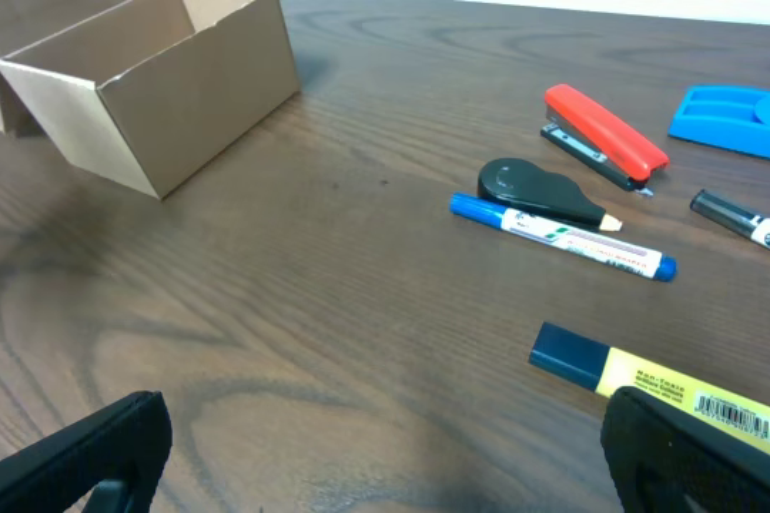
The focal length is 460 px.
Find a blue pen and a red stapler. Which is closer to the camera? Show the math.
Blue pen: pixel (646, 262), depth: about 26.2 cm
Red stapler: pixel (586, 130), depth: about 32.6 cm
Depths: 26.2 < 32.6
Closer: blue pen
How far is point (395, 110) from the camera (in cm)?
43.0
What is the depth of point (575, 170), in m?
0.343
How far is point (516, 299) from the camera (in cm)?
27.0
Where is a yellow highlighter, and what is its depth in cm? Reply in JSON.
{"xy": [582, 361], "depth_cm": 22.1}
